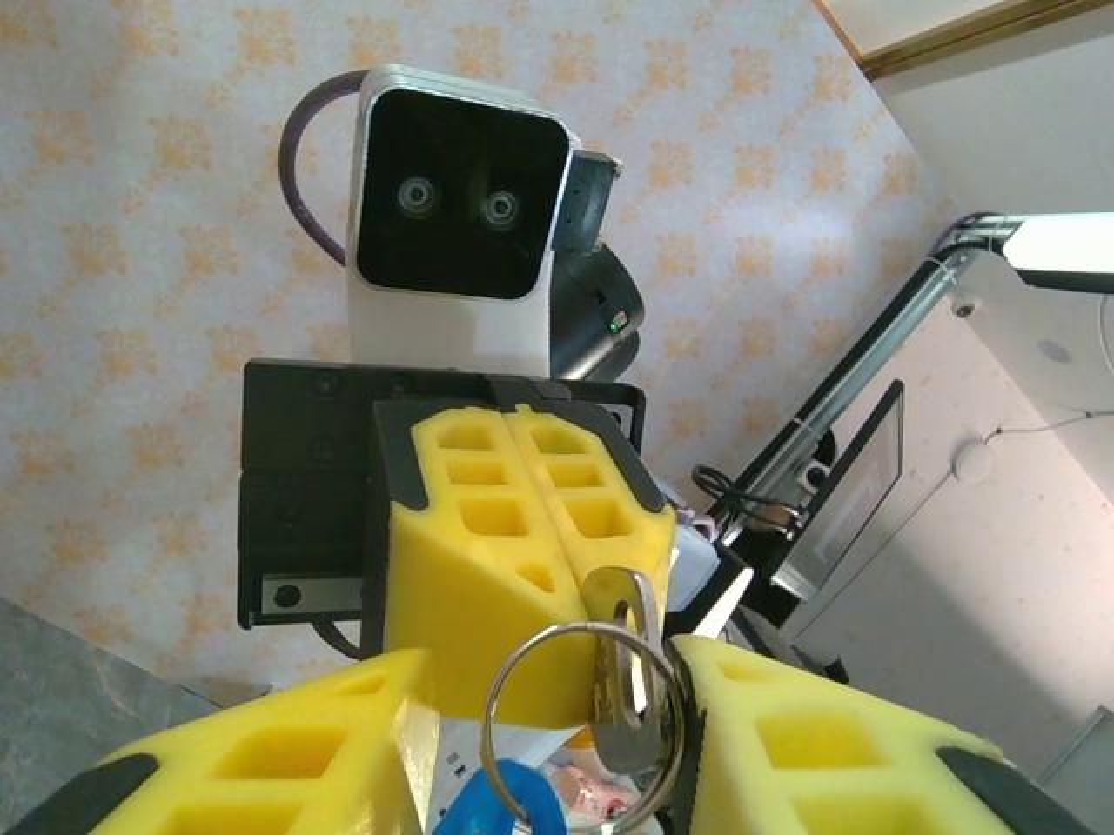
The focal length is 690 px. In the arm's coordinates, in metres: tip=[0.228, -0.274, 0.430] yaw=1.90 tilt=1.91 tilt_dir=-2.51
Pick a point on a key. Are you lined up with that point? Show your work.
Key: pixel (625, 668)
Where the gripper would land if lowered straight down: (557, 672)
Offset right in the picture ≈ 0.004 m
Offset up in the picture ≈ -0.010 m
Picture right, in the arm's axes = (cos(yaw), sin(yaw)) = (cos(1.90), sin(1.90)) = (-0.323, 0.946)
Picture up, in the arm's axes = (-sin(yaw), cos(yaw)) = (-0.946, -0.323)
Move = offset right · picture right + offset up · picture up = 0.004 · (-0.323, 0.946) + (-0.010) · (-0.946, -0.323) = (0.008, 0.007) m
Goal = tip + move = (0.228, -0.274) + (0.008, 0.007) = (0.236, -0.267) m
Length of the move = √(0.008² + 0.007²) = 0.011 m
Lined up (within 0.02 m)? 0.011 < 0.02, so yes
